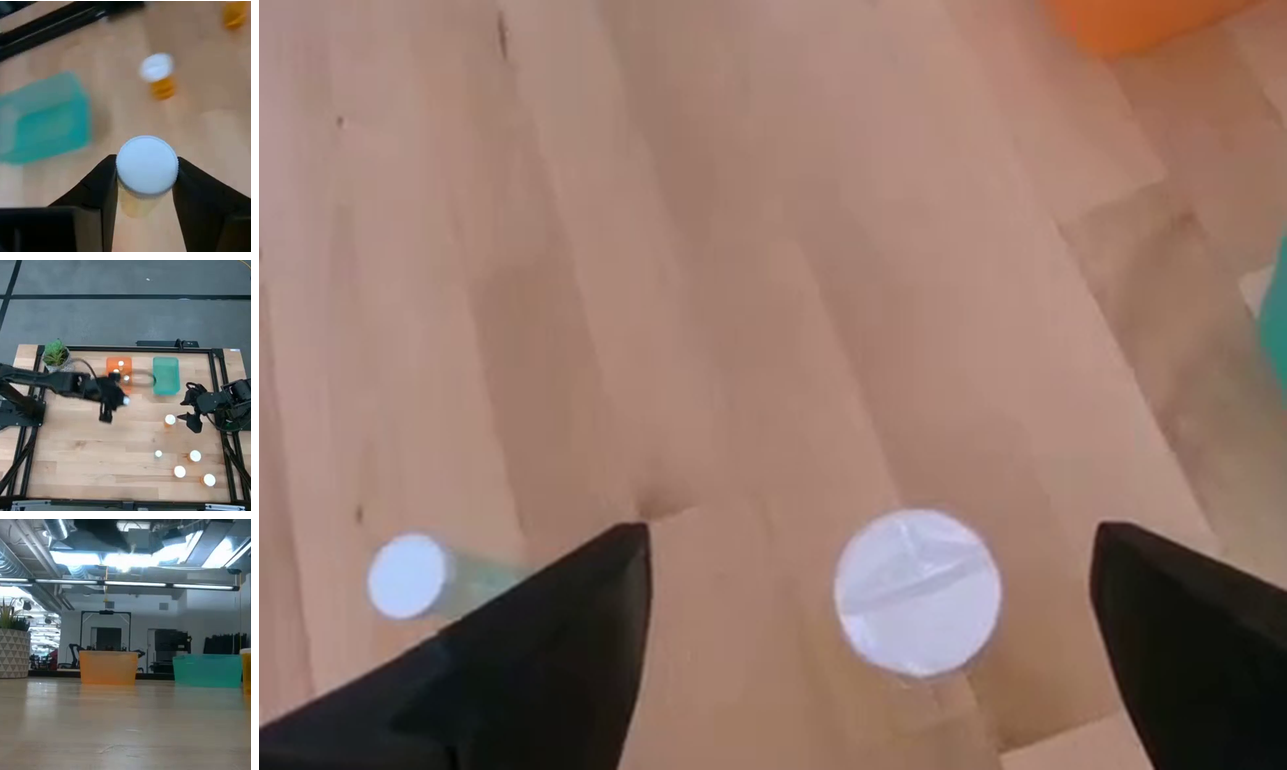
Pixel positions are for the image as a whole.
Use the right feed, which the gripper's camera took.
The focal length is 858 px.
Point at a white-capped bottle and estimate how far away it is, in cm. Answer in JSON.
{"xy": [917, 589], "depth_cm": 23.4}
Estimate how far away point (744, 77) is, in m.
0.38
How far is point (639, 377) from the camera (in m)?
0.34
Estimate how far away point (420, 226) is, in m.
0.39
